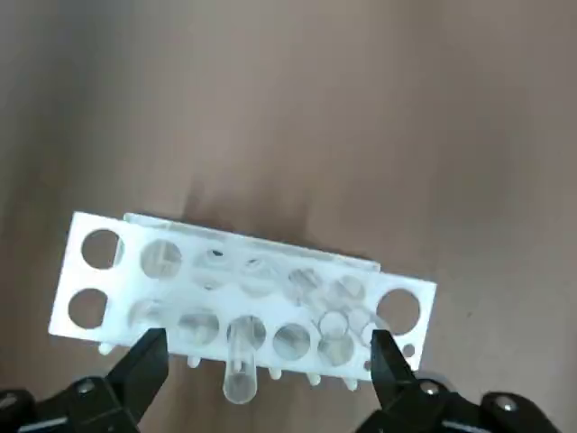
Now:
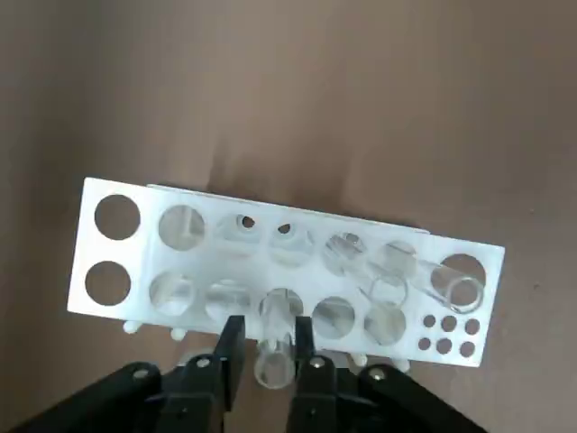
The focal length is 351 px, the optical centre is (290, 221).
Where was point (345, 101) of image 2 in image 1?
[309, 146]
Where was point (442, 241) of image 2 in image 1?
[384, 277]
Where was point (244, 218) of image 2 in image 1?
[216, 252]
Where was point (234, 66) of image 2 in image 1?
[212, 110]
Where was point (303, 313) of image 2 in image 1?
[265, 337]
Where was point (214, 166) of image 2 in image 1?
[189, 198]
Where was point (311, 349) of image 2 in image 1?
on the gripper
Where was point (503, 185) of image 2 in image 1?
[442, 224]
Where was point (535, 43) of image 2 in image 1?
[468, 107]
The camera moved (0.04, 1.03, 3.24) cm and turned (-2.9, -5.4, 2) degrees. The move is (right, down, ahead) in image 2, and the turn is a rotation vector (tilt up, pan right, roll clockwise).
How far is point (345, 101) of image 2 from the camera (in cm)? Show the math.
Match in image 1: (309, 146)
Lens distortion: small
Corrected for the turn = (309, 146) rotated by (2.9, 5.4, -2) degrees = (340, 125)
Shift in y = 125 - 101 = 24 px
Pixels from centre = 125 - 221 = -96 px
Depth = (focal length * move down - pixels from centre * move ahead) / shift = (351 * 1.03 - (-96) * 3.24) / 24 = (361.53 - (-311.04)) / 24 = 672.57 / 24 = 28.0 cm
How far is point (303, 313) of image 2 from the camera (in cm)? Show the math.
Match in image 1: (265, 337)
Lens distortion: small
Corrected for the turn = (265, 337) rotated by (2.9, 5.4, -2) degrees = (302, 318)
Shift in y = 318 - 313 = 5 px, too small to triangulate
Depth ~ 17.4 cm
